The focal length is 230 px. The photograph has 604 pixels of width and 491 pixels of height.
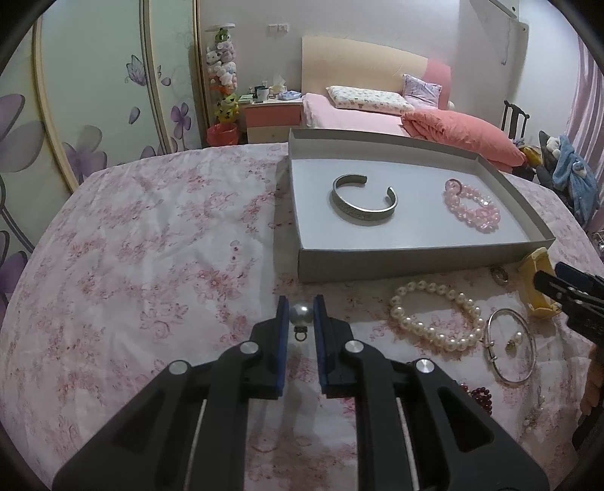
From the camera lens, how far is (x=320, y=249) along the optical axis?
13.3 cm

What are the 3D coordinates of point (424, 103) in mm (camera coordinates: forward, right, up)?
(1565, 1091, 1274)

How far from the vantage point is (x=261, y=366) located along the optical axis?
0.069 metres

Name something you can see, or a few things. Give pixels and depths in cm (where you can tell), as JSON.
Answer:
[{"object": "white pearl bracelet", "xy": [438, 315]}, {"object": "thin silver bangle", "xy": [510, 348]}, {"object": "pink bead bracelet", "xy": [472, 207]}, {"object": "flowered pink cloth", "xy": [151, 245], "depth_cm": 17.8}, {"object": "shallow grey box", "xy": [415, 260], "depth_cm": 14.7}, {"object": "silver cuff bangle", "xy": [364, 204]}]

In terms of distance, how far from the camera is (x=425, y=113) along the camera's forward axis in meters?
1.037

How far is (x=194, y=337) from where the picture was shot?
128 millimetres

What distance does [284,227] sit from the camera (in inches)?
7.70

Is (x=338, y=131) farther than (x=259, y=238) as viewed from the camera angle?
Yes

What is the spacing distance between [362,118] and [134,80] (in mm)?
1384

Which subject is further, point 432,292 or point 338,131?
point 338,131

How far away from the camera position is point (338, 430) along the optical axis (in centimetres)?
9.5

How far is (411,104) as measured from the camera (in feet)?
4.955

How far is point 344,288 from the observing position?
15.8 cm

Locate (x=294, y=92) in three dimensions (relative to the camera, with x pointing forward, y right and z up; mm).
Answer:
(1616, -61, 1269)

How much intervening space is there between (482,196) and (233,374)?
0.336 meters

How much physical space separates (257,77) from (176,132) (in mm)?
892

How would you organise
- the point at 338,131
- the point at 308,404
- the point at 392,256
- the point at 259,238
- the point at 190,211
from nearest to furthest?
the point at 308,404
the point at 392,256
the point at 259,238
the point at 190,211
the point at 338,131

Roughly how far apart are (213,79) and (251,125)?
0.544 metres
